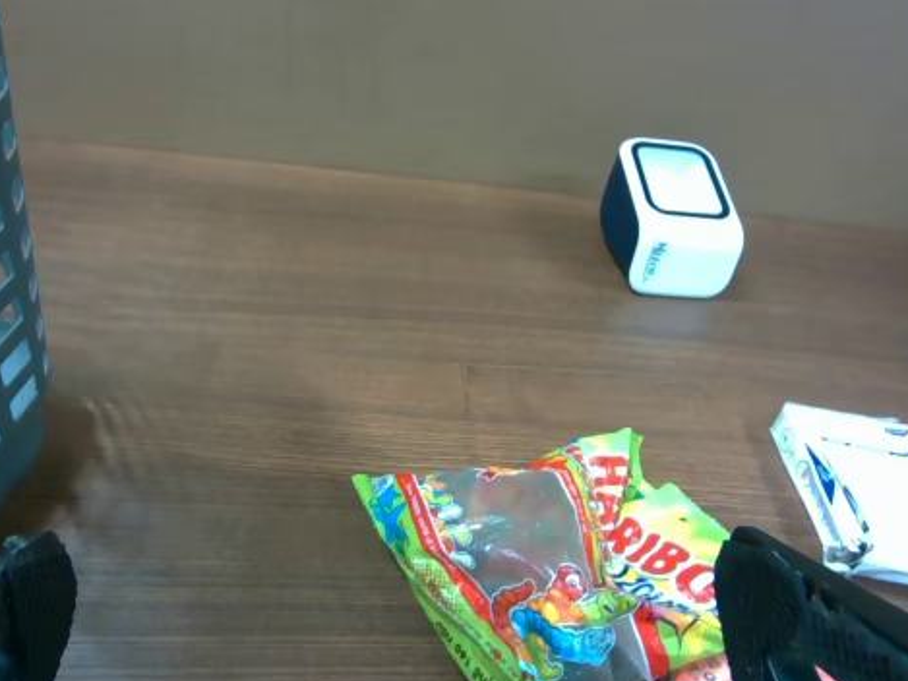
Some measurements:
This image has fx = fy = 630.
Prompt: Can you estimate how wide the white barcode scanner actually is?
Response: Around 11.1 centimetres.

